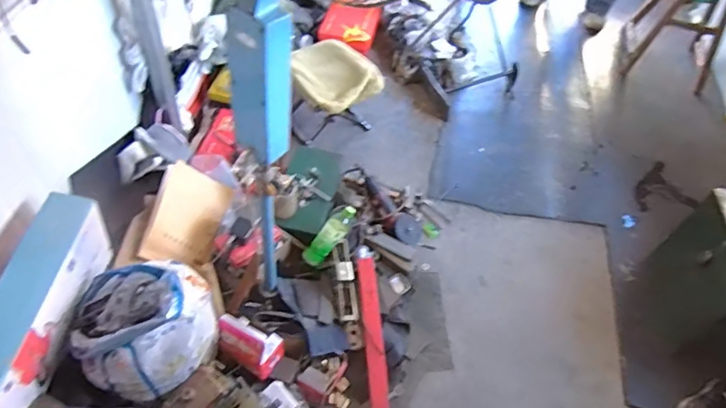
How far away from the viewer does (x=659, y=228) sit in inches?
63.70

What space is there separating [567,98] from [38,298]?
1765 mm

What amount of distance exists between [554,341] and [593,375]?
122 mm

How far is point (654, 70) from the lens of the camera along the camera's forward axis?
6.714ft

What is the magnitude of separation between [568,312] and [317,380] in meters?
0.73

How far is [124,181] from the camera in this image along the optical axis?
1.24 metres

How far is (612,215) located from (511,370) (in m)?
0.67

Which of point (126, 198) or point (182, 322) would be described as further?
point (126, 198)

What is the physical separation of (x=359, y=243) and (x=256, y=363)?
475 millimetres

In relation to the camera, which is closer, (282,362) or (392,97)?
(282,362)

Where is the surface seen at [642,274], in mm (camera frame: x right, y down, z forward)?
(786, 200, 1498)

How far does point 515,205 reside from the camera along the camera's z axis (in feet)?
5.54

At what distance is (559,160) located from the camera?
1781 millimetres

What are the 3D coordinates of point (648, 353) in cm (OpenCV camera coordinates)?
(76.3, 39.9, 142.4)

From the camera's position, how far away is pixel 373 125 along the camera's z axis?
5.730 feet

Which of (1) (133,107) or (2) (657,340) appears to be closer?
(1) (133,107)

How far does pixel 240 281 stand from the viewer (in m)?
1.25

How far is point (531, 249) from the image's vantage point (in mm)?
1619

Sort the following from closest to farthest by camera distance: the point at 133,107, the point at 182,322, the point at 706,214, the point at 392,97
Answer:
the point at 182,322 < the point at 133,107 < the point at 706,214 < the point at 392,97

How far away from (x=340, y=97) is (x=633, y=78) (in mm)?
1244

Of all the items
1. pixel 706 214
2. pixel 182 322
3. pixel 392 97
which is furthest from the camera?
pixel 392 97

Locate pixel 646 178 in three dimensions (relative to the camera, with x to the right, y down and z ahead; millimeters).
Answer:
(949, -87, 1781)

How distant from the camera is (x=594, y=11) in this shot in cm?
208.1
